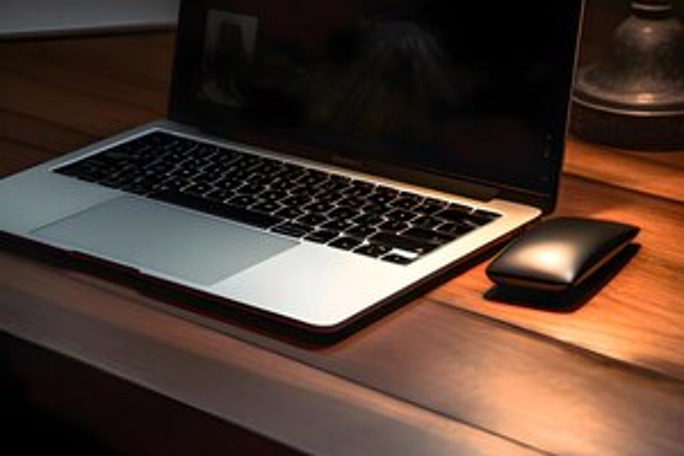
Give an estimate of the overall length of the laptop keyboard located at (281, 197). Measure in metres. Number only.
Answer: 0.27
Give me the range from the camera to the laptop keyboard located at (281, 197). Measure in metres. Number only.
Answer: 1.52
